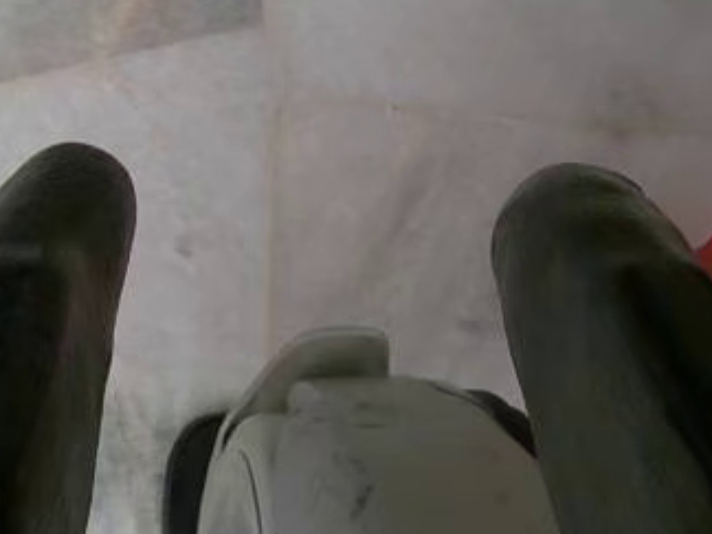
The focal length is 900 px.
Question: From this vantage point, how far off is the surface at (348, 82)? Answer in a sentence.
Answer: Seen from the camera, the surface at (348, 82) lies at a depth of 60.5 cm.

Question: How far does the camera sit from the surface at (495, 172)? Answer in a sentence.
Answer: From the viewpoint of this photo, the surface at (495, 172) is 62.7 cm away.

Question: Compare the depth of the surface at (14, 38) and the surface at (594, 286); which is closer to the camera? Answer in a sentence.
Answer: Looking at the surface at (14, 38) and the surface at (594, 286), what sits nearer the lens is the surface at (594, 286).

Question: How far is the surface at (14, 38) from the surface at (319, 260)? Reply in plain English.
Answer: Straight-line distance, the surface at (14, 38) to the surface at (319, 260): 24.9 cm.

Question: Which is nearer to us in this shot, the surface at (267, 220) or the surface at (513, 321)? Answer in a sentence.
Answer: Between the surface at (267, 220) and the surface at (513, 321), the one that comes first in depth is the surface at (513, 321).

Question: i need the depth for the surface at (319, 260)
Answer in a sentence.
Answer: The photo places the surface at (319, 260) at a depth of 59.4 cm.

